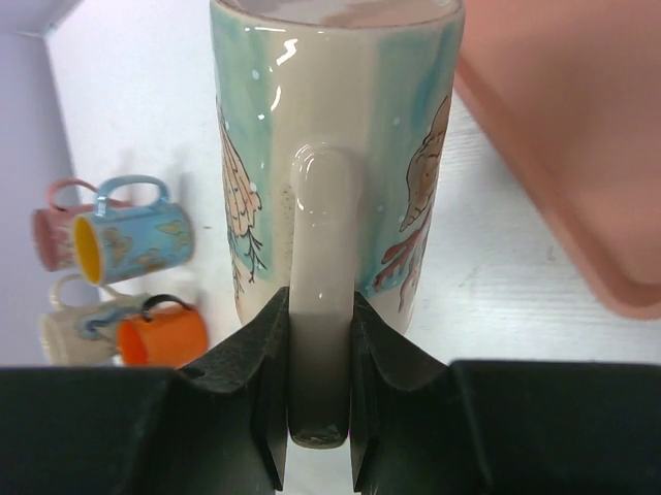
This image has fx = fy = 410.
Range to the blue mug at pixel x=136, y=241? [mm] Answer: 462
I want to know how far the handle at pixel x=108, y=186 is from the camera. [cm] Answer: 44.6
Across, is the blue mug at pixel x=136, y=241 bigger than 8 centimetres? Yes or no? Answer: Yes.
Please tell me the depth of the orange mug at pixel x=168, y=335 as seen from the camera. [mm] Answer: 501
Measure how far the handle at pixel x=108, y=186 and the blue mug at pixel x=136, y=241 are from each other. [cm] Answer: 6.8
